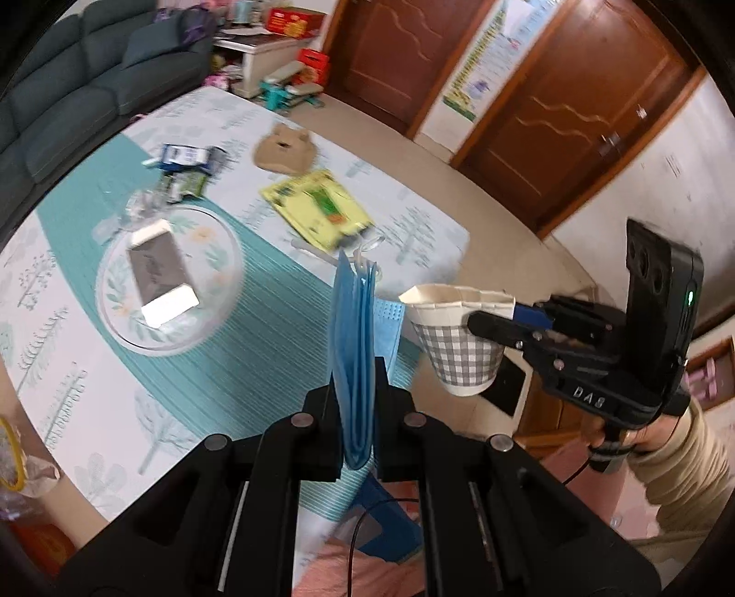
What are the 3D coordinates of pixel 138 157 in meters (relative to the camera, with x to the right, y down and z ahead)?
(-0.428, -0.255, 0.371)

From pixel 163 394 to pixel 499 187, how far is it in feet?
8.557

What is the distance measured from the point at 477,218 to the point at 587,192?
1.001 m

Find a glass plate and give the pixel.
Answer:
(115, 331)

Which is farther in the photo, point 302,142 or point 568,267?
point 568,267

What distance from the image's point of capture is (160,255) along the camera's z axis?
0.316m

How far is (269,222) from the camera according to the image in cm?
39.4

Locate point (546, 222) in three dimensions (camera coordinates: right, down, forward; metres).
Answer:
(1.635, -0.595, 2.032)

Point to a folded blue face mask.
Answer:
[353, 348]

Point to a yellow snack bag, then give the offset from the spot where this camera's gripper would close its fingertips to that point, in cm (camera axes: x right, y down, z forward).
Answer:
[321, 206], offset (-5.8, -15.7, 26.9)

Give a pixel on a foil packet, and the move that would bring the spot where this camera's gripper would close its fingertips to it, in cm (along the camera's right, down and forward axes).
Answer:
(158, 271), offset (-27.1, -5.9, 17.7)

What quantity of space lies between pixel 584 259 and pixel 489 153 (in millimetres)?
1343

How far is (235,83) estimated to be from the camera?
5.139 ft

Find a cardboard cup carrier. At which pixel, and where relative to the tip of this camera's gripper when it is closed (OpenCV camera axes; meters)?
(285,153), offset (-0.130, -0.270, 0.303)

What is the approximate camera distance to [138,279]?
0.959ft

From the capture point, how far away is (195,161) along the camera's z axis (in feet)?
1.150

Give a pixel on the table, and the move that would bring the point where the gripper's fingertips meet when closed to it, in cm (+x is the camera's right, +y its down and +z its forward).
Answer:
[413, 229], offset (9.2, -14.0, 34.7)

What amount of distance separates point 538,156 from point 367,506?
2.456 metres

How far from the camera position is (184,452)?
0.229 meters

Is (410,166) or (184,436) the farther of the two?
(410,166)

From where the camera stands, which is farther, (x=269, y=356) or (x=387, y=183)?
(x=387, y=183)

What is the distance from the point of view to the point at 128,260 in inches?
11.67

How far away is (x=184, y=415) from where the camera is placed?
0.248m
